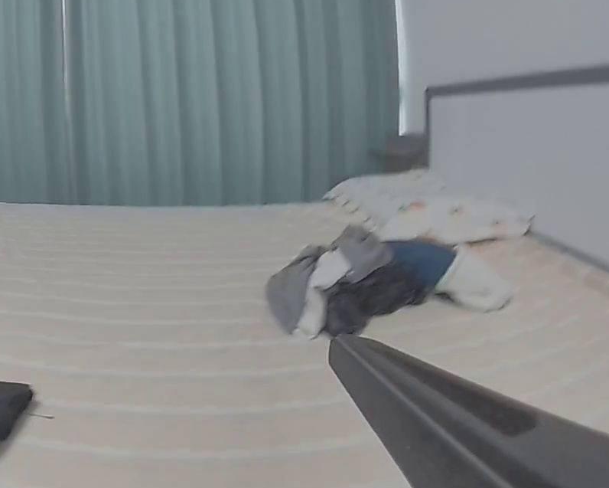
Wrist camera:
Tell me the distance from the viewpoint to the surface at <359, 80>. ~1.93 meters
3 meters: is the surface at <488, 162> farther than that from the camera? no
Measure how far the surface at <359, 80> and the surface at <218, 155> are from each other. ~0.79 meters
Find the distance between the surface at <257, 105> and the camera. ~1.85 meters
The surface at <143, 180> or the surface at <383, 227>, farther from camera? the surface at <143, 180>
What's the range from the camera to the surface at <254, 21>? ~1.72 meters
